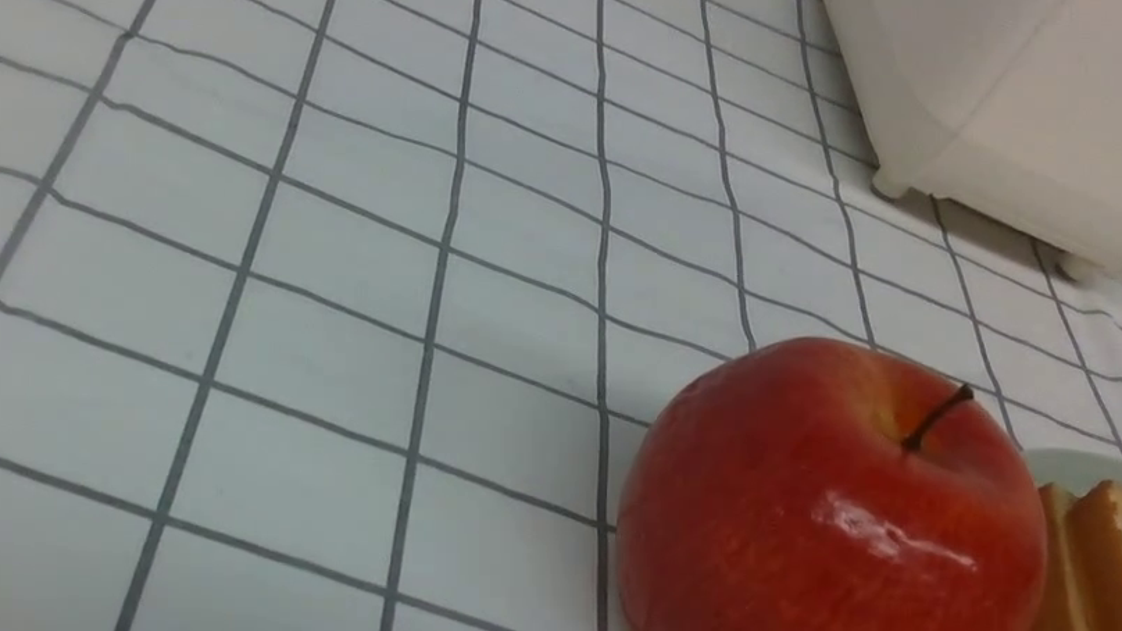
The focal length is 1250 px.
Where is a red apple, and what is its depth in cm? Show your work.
Position in the image: (828, 535)
Edges: (619, 596), (1031, 474)
Size in pixels = √((1031 - 619)² + (596 - 474)²) = 430 px
True size ≈ 7.9 cm
Depth = focal length × true size / size in pixels = 1250 × 7.9 / 430 = 23.0 cm
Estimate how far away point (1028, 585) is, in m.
0.226
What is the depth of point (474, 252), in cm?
33.2
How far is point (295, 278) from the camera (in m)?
0.296
